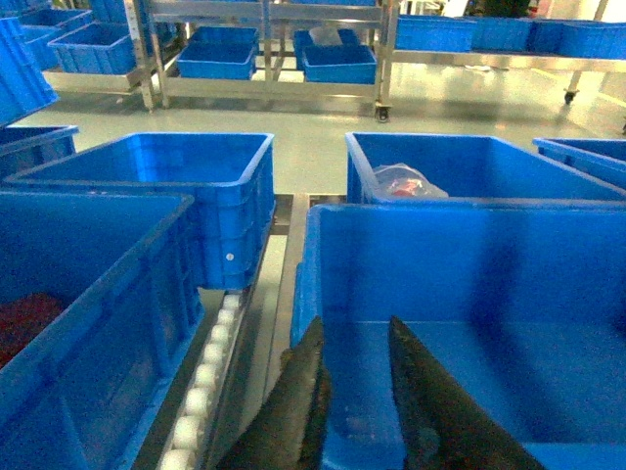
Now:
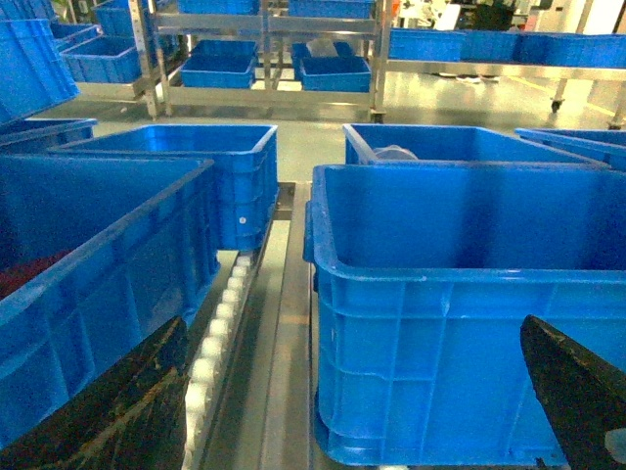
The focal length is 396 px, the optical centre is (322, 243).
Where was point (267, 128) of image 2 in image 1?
[262, 139]
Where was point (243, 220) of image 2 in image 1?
[230, 257]
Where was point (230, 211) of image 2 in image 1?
[215, 246]
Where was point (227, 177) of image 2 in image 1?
[212, 210]
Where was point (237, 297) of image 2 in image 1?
[221, 352]
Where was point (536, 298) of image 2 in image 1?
out of view
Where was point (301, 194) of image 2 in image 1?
[299, 209]
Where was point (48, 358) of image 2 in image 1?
out of view
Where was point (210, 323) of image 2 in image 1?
[187, 396]
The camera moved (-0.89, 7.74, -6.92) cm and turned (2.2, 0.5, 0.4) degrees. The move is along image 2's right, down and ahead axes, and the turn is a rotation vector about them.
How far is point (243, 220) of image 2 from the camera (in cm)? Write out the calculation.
In image 1: (230, 257)
Lens distortion: small
Without the rotation = (230, 257) rotated by (-2.2, -0.5, -0.4) degrees = (226, 273)
Disparity in y = 273 - 220 = 53 px
Pixels from centre = 273 - 243 = 30 px
Depth = (focal length * move down - pixels from centre * move ahead) / disparity = (396 * 7.74 - 30 * (-6.92)) / 53 = (3065.04 - (-207.6)) / 53 = 3272.64 / 53 = 61.7 cm
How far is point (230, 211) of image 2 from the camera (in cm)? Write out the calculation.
In image 1: (215, 246)
Lens distortion: small
Without the rotation = (215, 246) rotated by (-2.2, -0.5, -0.4) degrees = (211, 262)
Disparity in y = 262 - 211 = 51 px
Pixels from centre = 262 - 243 = 19 px
Depth = (focal length * move down - pixels from centre * move ahead) / disparity = (396 * 7.74 - 19 * (-6.92)) / 51 = (3065.04 - (-131.48)) / 51 = 3196.52 / 51 = 62.7 cm
